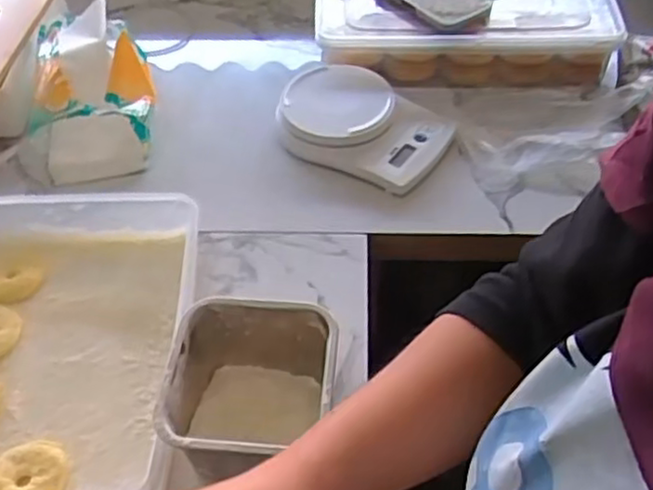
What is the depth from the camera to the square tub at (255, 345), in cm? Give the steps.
Edge pixels: (216, 297), (216, 482)
True size across the line of sight: about 14.0 cm
Size in the image = 482 - 297 = 185 px
Focal length: about 690 px
Depth = focal length * true size / size in the image = 690 * 14.0 / 185 = 52.2 cm
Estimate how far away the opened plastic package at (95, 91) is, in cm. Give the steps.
Edge pixels: (101, 0), (64, 184)
True size across the line of sight: about 21.0 cm
Size in the image = sqrt((101 - 64)^2 + (184 - 0)^2) = 188 px
Depth = focal length * true size / size in the image = 690 * 21.0 / 188 = 77.1 cm
